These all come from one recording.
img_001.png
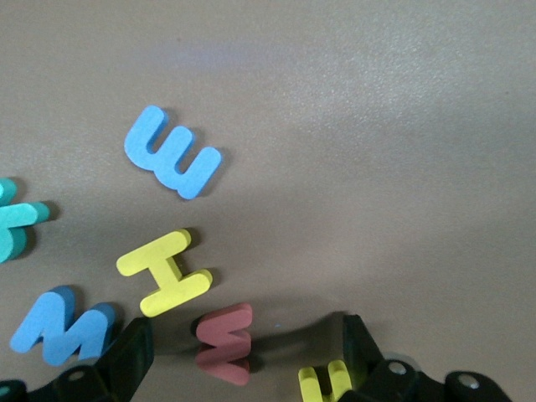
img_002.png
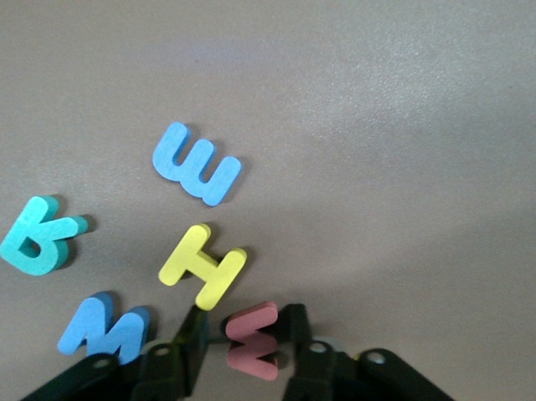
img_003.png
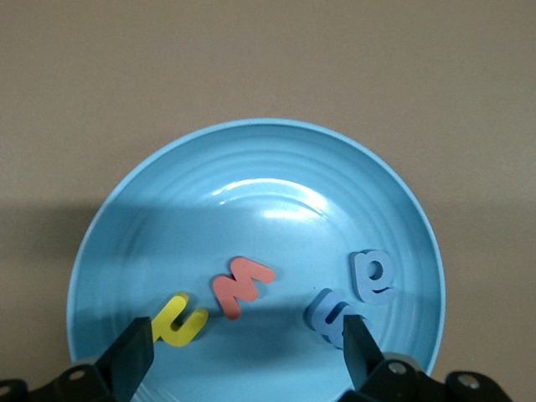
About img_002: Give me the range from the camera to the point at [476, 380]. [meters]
Approx. 0.158 metres
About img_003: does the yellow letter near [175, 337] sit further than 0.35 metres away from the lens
No
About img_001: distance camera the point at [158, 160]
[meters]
Approx. 0.131 metres
